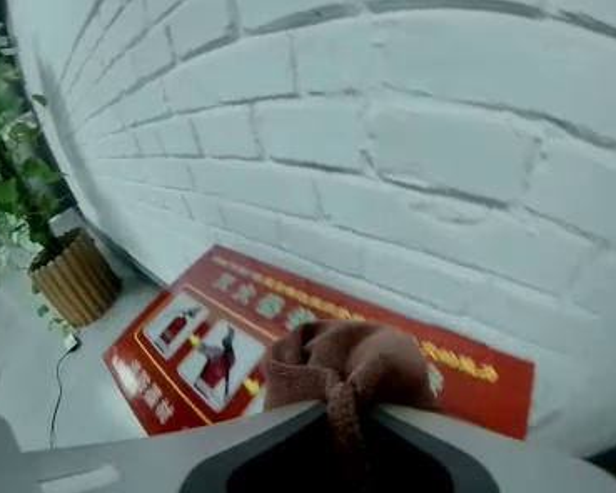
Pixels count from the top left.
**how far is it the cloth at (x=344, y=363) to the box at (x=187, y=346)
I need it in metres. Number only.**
0.157

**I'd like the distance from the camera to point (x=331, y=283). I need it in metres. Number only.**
0.308

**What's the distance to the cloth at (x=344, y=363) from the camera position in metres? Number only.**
0.105

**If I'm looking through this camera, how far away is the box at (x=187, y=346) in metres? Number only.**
0.201

